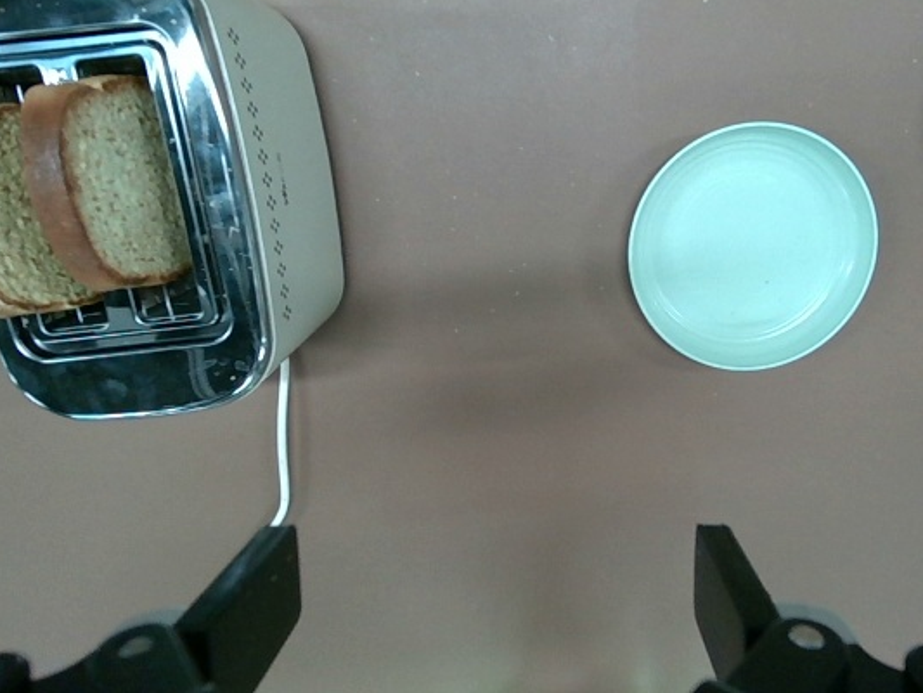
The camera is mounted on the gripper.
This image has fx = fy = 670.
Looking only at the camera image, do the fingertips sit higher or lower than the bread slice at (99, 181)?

The fingertips are lower in the camera image.

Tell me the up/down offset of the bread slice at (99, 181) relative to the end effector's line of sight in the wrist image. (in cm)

Approximately 9.8 centimeters up.

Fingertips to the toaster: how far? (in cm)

That's about 33.6 centimeters.

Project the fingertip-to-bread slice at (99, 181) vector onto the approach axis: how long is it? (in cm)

16.3 centimeters.

